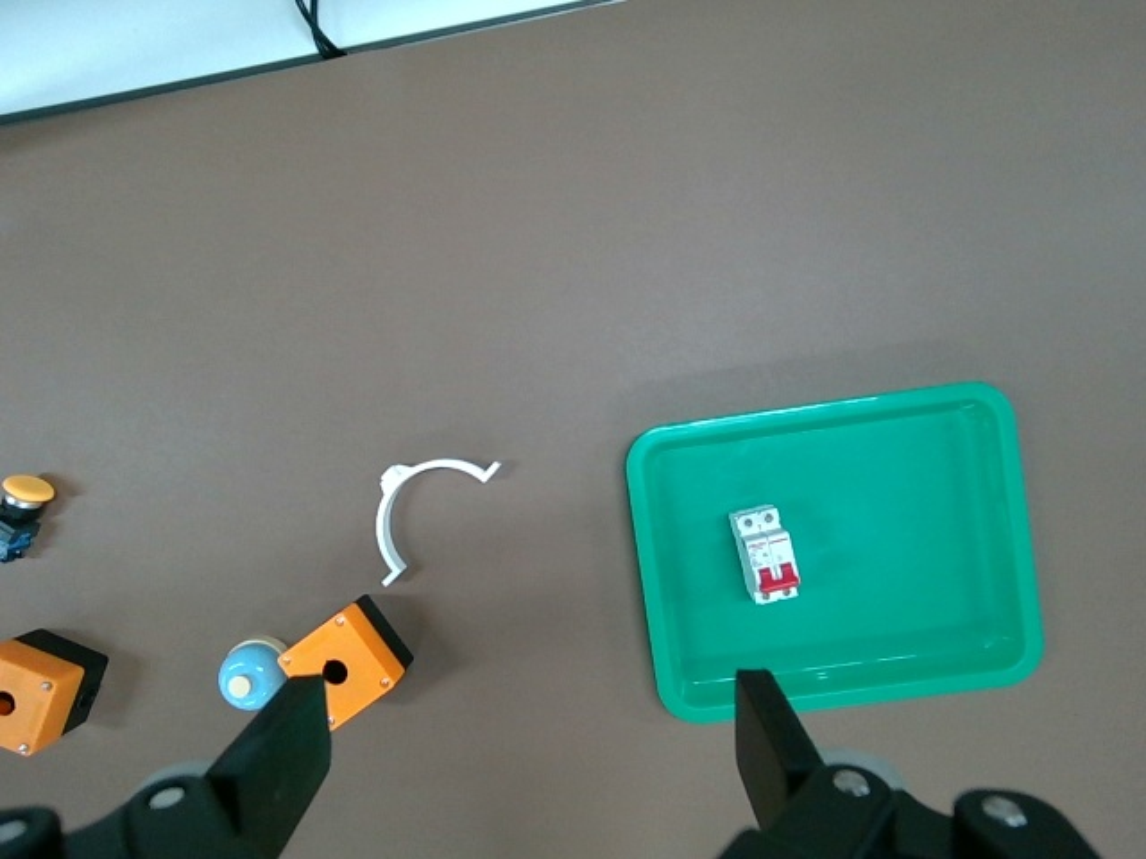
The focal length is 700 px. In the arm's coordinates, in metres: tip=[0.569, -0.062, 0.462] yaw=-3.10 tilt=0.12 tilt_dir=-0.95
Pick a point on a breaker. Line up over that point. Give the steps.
Breaker: at (770, 555)
Where the gripper would land: (596, 491)
Offset right in the image ≈ 0.141 m
Offset up in the image ≈ -0.047 m
Image right, in the arm's axes = (cos(yaw), sin(yaw)) = (cos(-3.10), sin(-3.10)) = (-0.999, -0.042)
Image up, in the arm's axes = (-sin(yaw), cos(yaw)) = (0.042, -0.999)
Move = offset right × image right + offset up × image up = 0.141 × (-0.999, -0.042) + (-0.047) × (0.042, -0.999) = (-0.143, 0.041) m
Target = tip + move = (0.569, -0.062) + (-0.143, 0.041) = (0.426, -0.021) m
Length of the move = √((-0.143)² + 0.041²) = 0.149 m
Lined up before moving (within 0.02 m)? 0.149 ≥ 0.02, so no
